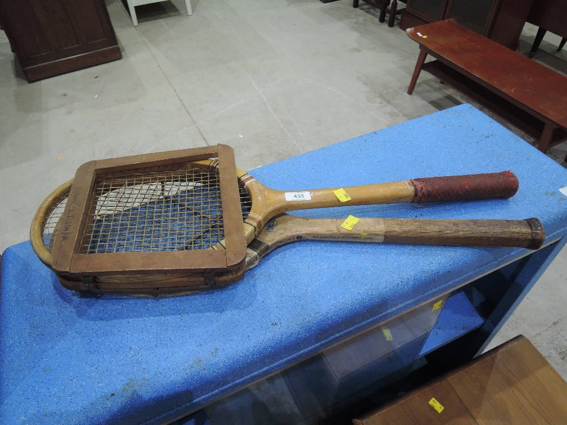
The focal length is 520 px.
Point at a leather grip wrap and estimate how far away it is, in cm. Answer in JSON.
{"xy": [465, 187], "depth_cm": 75.4}
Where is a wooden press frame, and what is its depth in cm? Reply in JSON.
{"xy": [150, 260], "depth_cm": 63.2}
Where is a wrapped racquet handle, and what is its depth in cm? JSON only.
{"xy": [401, 191], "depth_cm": 73.9}
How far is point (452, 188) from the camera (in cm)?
75.2
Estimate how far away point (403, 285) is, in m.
0.701
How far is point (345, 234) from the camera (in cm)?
71.5
